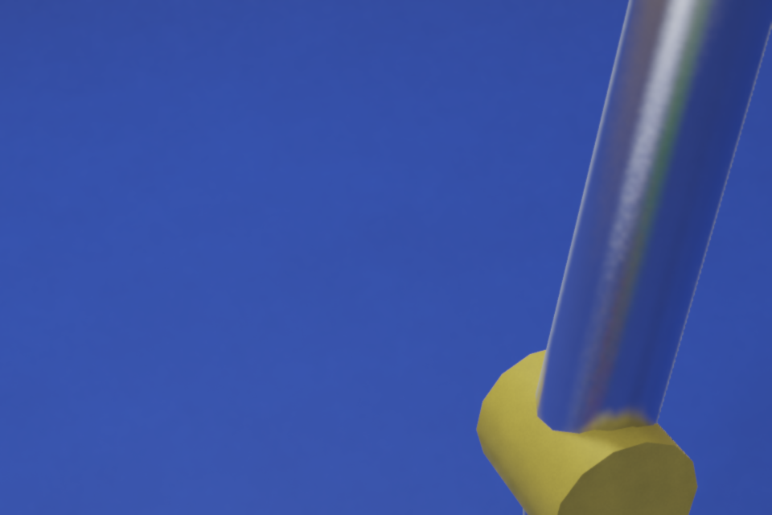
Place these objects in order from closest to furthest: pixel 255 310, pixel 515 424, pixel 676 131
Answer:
1. pixel 676 131
2. pixel 515 424
3. pixel 255 310

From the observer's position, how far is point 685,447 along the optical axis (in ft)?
2.288

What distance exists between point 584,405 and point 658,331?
0.121 ft

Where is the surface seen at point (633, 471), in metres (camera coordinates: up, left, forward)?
(-0.073, -0.085, 0.465)

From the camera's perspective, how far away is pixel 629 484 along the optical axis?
467 mm

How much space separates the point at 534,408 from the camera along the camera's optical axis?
48.7 cm

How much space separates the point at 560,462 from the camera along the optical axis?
466 millimetres

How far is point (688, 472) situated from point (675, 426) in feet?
0.789

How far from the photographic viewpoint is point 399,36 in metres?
1.178

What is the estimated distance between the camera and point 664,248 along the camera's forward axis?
0.435m

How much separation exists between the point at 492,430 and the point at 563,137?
0.527m

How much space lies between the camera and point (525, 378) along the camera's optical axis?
0.499 meters

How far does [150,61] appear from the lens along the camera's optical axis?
116.2 centimetres

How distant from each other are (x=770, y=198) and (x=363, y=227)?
272mm

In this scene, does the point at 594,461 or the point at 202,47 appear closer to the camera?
the point at 594,461

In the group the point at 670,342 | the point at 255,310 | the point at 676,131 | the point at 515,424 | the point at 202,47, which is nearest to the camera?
the point at 676,131

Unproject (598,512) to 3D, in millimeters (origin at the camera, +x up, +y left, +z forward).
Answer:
(-88, -73, 469)

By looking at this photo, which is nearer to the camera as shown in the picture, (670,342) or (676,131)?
(676,131)

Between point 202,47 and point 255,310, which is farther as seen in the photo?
point 202,47

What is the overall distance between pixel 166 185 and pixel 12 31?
360 millimetres

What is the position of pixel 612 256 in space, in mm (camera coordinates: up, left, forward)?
(0, -73, 441)

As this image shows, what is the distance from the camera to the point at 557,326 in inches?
18.44

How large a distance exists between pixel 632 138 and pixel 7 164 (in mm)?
690
